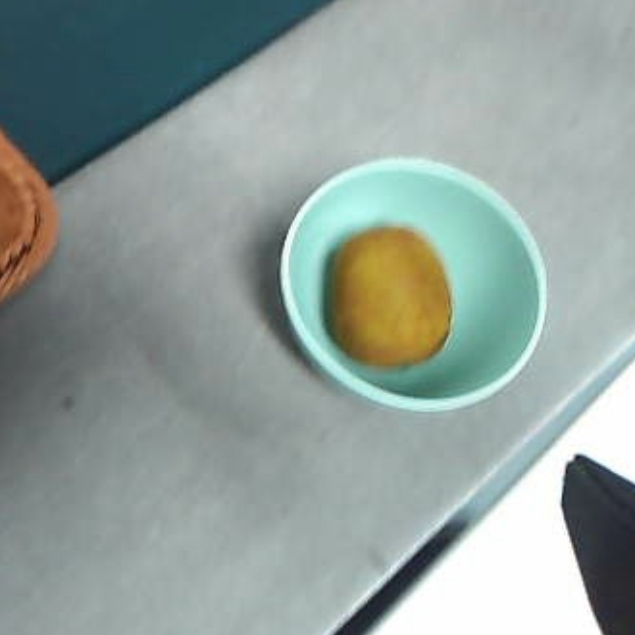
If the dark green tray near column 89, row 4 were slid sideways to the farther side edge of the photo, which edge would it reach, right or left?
Right
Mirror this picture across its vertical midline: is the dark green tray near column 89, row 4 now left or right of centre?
Right
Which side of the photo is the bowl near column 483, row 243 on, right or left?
Right
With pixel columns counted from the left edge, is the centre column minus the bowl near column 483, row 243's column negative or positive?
Negative
